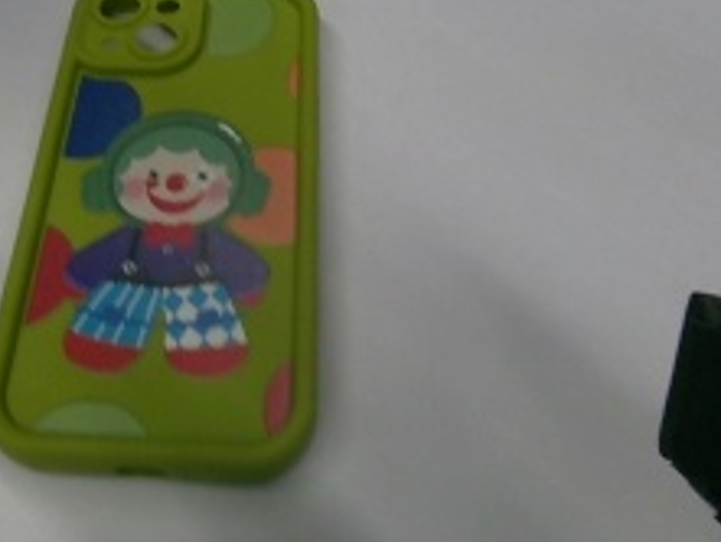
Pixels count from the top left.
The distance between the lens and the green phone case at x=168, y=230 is 17 cm.
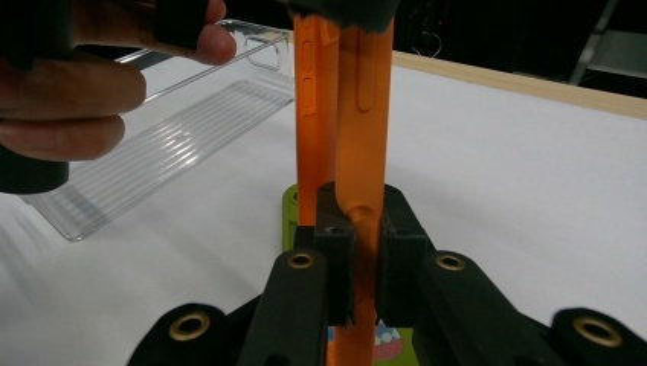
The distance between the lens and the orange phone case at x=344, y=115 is 7 cm.
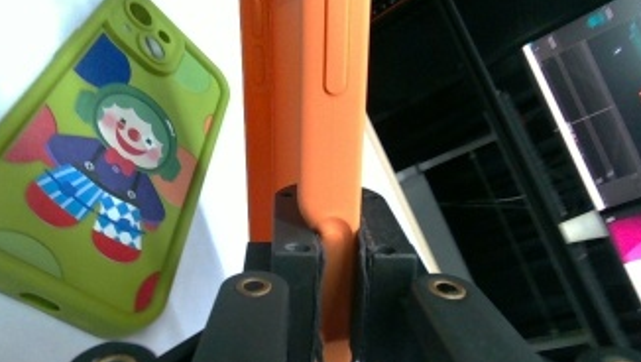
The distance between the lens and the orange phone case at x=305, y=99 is 7 cm.
